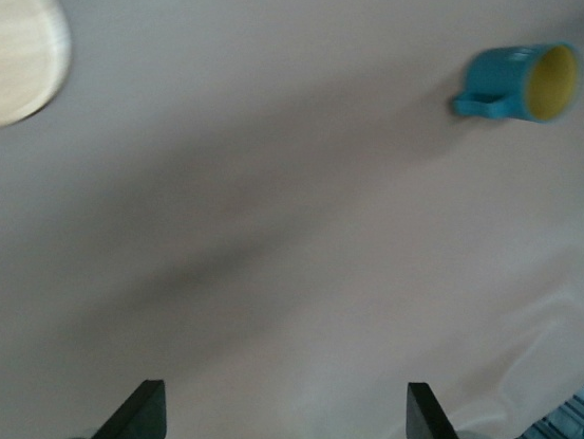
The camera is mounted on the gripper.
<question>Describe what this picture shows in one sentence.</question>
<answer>A blue mug with a yellow inside lies on its side on a pale surface, with part of a round, light wood-coloured object at the upper left, dark gripper fingers at the bottom edge and a bit of blue ridged material in the lower right corner.</answer>
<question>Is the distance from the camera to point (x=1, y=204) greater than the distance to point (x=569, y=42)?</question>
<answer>no</answer>
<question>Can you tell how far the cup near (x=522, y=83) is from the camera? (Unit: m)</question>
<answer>about 0.400 metres</answer>
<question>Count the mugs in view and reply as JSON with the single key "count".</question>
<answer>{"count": 1}</answer>
